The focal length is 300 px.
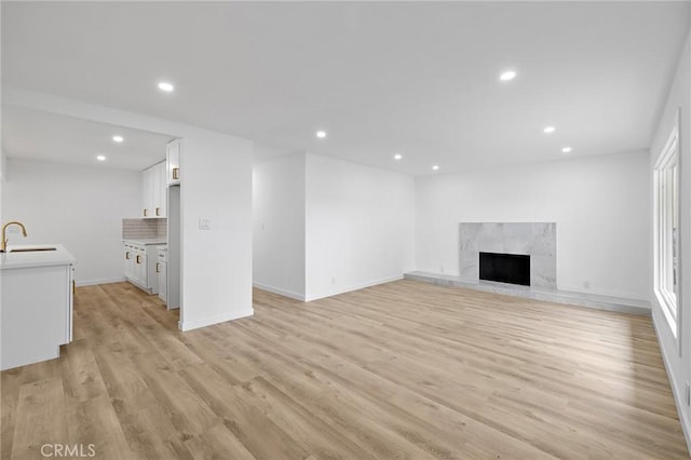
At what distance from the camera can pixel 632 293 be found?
4926 millimetres

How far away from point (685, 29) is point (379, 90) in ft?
6.56

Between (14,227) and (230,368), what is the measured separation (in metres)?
4.94

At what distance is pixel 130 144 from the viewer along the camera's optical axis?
436cm

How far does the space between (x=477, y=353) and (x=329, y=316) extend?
6.47 ft

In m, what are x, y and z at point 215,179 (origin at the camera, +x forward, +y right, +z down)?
(3.97, -1.70, -0.66)

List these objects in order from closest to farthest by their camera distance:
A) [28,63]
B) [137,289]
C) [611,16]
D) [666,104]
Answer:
[611,16], [28,63], [666,104], [137,289]

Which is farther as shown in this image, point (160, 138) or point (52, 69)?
point (160, 138)

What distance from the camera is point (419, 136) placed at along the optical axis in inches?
166

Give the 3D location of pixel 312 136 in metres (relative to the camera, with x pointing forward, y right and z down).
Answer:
(4.24, -0.46, -1.30)

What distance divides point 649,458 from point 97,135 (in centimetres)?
591

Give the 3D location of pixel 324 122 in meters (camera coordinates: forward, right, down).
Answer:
(3.65, -0.25, -1.29)

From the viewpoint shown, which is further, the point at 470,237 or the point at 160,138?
the point at 470,237

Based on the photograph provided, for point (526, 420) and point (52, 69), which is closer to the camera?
point (526, 420)

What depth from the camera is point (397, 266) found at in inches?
282

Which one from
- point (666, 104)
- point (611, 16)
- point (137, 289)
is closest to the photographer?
point (611, 16)

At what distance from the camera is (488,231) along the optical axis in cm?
650

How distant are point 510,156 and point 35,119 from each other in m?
6.58

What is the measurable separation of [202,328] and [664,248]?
560cm

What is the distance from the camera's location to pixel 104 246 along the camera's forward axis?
6.43 metres

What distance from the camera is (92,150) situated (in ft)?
15.9

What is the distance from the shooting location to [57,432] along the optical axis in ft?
6.15

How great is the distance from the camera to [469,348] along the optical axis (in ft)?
10.5
